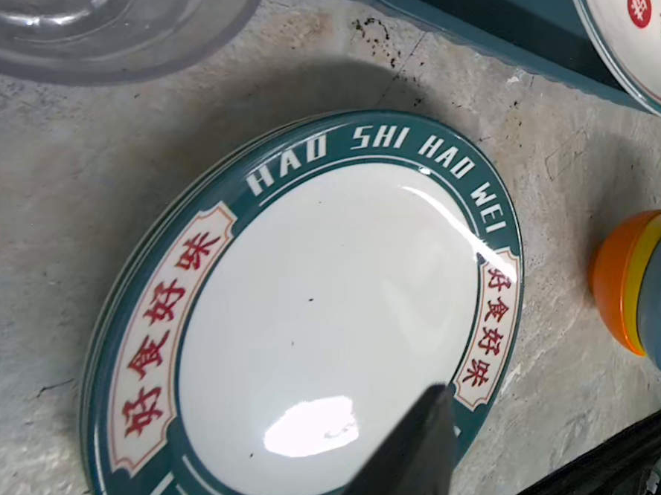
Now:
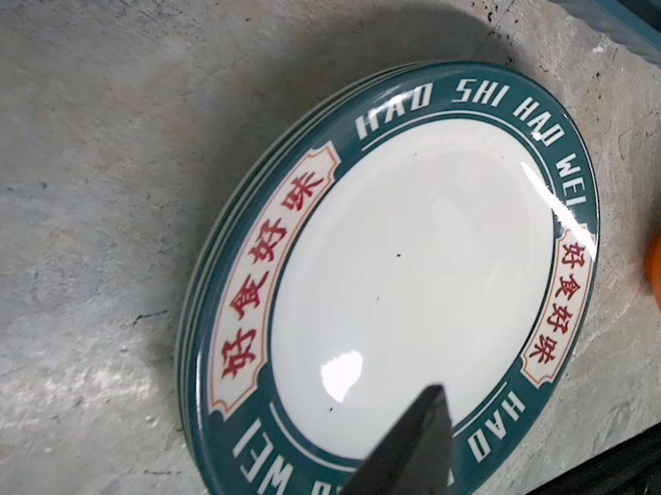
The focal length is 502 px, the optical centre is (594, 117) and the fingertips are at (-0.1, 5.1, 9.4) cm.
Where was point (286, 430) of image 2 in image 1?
[202, 480]
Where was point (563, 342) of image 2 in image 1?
[495, 363]
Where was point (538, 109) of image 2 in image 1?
[444, 145]
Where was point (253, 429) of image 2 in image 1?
[165, 482]
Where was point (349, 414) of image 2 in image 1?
[270, 458]
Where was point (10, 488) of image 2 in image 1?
out of view
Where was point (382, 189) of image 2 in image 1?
[285, 239]
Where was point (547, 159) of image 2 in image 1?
[461, 190]
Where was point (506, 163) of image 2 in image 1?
[417, 199]
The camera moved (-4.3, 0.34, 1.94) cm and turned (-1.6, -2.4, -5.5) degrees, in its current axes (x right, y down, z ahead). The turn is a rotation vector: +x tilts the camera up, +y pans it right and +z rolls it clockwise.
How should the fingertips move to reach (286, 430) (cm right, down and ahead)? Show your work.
In image 1: (202, 480)
Lens distortion: small
With the camera's turn undone = (202, 480) rotated by (1.6, 2.4, 5.5) degrees = (211, 412)
Disparity in x = 211 - 286 = -75 px
Pixels from centre = 211 - 594 = -383 px
Depth = (focal length * move right - pixels from centre * move ahead) / disparity = (502 * (-4.3) - (-383) * 1.94) / (-75) = (-2158.6 - (-743.02)) / (-75) = -1415.58 / (-75) = 18.9 cm
Right of the camera: about -11.6 cm
Down from the camera: about 11.1 cm
From the fingertips = (right, down, depth) - fingertips = (-11.6, 11.1, 18.9) - (-0.1, 5.1, 9.4) = (-11.5, 6.0, 9.5) cm
Between the fingers? no
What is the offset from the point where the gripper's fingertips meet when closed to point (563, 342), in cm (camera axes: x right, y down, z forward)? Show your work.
In image 1: (495, 363)
Lens distortion: small
With the camera's turn undone = (495, 363) rotated by (1.6, 2.4, 5.5) degrees = (496, 335)
Disparity in x = 496 - 563 = -67 px
Pixels from centre = 496 - 594 = -98 px
Depth = (focal length * move right - pixels from centre * move ahead) / disparity = (502 * (-4.3) - (-98) * 1.94) / (-67) = (-2158.6 - (-190.12)) / (-67) = -1968.48 / (-67) = 29.4 cm
Right of the camera: about -1.9 cm
Down from the camera: about 12.3 cm
From the fingertips = (right, down, depth) - fingertips = (-1.9, 12.3, 29.4) - (-0.1, 5.1, 9.4) = (-1.8, 7.2, 20.0) cm
Between the fingers? no
